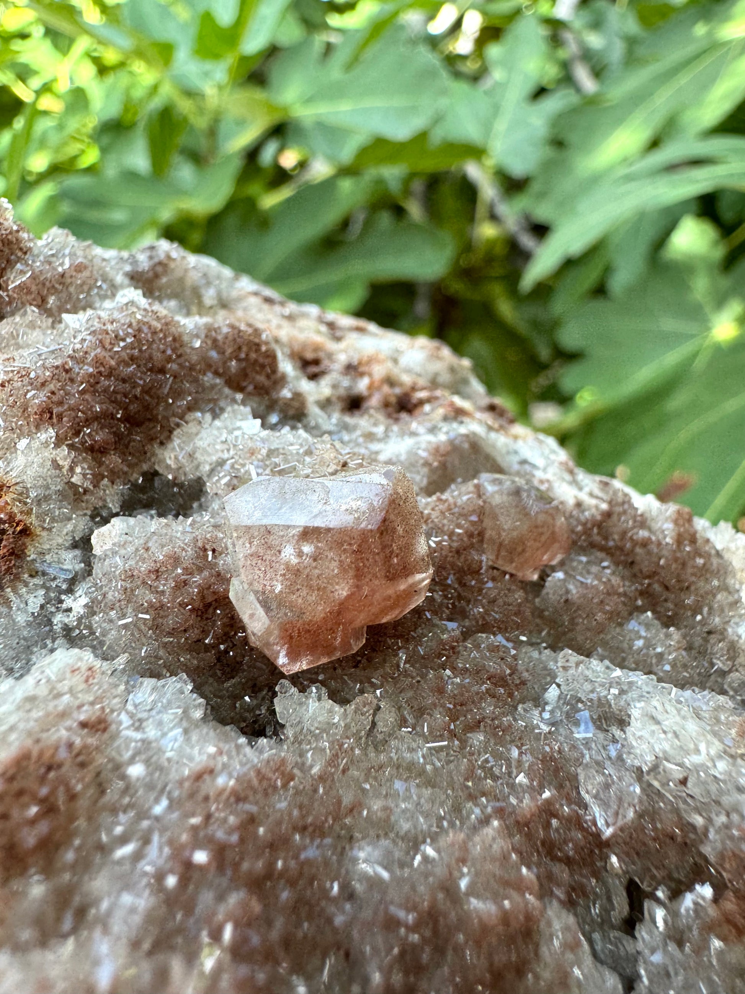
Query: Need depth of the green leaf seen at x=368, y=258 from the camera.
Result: 52.2 cm
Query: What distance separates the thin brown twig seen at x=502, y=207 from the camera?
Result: 60.3 cm
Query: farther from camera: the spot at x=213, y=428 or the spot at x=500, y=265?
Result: The spot at x=500, y=265
